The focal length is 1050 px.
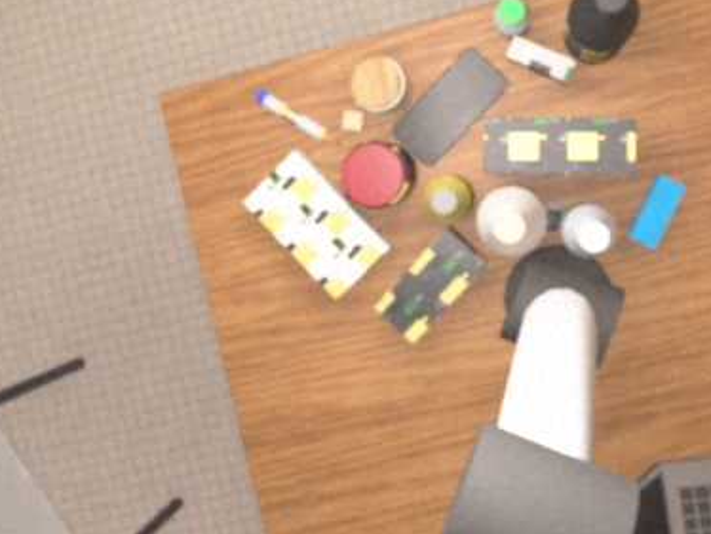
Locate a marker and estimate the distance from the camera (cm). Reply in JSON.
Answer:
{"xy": [295, 116], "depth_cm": 135.8}

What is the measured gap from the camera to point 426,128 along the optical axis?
133.9 centimetres

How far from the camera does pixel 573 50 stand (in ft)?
4.110

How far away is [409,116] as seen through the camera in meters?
1.341

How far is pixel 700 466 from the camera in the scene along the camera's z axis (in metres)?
1.319

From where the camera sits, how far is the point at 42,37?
230.5 cm

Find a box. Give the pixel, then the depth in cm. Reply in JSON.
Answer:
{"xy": [432, 284], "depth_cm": 129.7}

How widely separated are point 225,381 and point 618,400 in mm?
1152

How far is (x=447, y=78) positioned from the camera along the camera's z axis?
1328mm

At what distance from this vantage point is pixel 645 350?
132.8 cm

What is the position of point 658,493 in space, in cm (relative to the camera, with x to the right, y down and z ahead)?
(37.2, 27.7, 130.7)

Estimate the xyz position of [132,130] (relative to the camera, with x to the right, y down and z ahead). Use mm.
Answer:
(-492, -302, 2290)

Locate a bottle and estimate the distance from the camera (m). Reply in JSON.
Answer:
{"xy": [449, 198], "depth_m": 1.217}

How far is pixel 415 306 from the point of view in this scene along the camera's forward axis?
1304 mm

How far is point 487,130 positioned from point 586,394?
0.347 m
